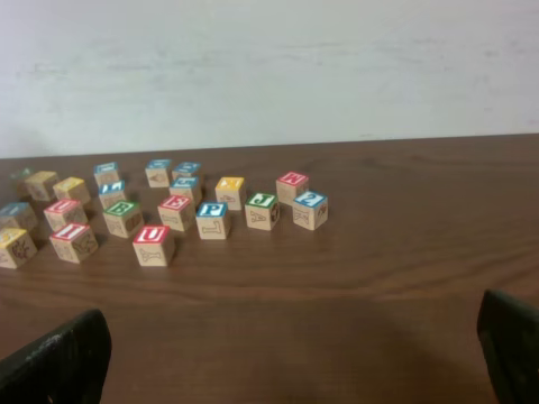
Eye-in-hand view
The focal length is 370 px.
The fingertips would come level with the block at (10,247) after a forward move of 24.7 centimeters.
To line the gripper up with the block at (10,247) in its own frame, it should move 28.4 centimeters to the left and 12.9 centimeters down.
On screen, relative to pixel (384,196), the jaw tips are lower.
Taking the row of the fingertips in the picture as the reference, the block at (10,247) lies above it.
